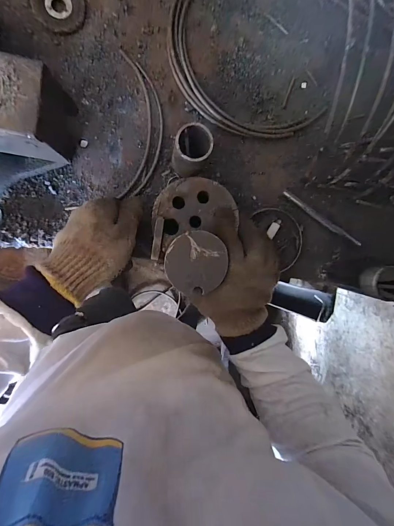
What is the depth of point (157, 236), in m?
0.324
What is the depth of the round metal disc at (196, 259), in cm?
30.9
